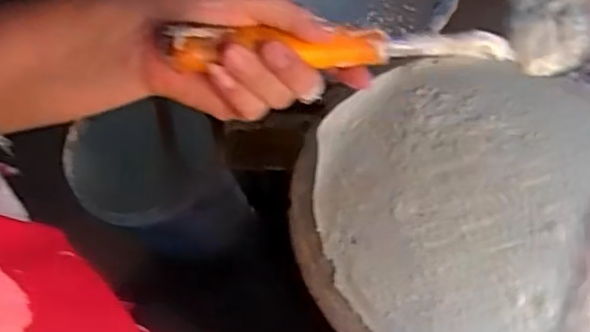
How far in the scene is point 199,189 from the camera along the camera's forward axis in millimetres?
1132

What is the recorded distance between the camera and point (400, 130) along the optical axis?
619 millimetres

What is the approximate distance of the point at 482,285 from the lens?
0.524 m

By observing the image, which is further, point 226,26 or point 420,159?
point 420,159

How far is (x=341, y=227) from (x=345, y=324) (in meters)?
0.095

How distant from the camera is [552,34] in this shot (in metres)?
0.512

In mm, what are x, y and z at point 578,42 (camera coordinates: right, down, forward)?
(240, -105, 505)

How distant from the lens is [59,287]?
304mm

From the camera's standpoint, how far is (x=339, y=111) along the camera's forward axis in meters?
0.636

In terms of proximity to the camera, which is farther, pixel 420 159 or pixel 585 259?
pixel 420 159

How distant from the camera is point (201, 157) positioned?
3.814 feet

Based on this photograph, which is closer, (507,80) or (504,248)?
(504,248)

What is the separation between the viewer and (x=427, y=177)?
1.905ft

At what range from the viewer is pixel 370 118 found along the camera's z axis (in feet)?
2.084

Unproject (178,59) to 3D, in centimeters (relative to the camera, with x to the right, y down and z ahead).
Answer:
(-5.8, -5.4, 36.3)

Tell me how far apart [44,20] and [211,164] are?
30.44 inches

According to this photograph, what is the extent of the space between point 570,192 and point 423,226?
0.147 metres

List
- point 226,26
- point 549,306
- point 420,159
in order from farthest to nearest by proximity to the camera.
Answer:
point 420,159, point 549,306, point 226,26

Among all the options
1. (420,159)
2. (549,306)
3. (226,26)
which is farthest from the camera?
(420,159)

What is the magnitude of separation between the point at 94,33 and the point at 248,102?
8.9cm

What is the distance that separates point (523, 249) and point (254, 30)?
0.310 meters

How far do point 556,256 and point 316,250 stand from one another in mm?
219

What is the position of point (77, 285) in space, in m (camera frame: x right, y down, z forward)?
(-0.099, 0.059, 0.316)
